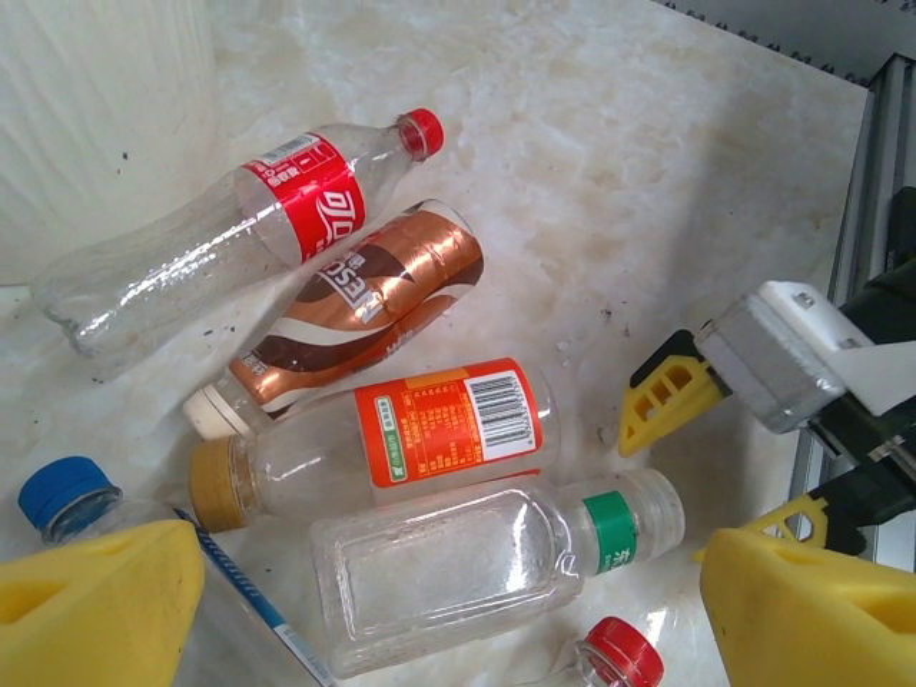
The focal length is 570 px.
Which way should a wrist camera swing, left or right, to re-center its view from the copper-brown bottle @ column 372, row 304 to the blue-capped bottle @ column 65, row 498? left
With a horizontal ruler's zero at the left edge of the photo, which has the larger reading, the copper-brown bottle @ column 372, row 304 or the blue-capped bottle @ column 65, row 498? the copper-brown bottle
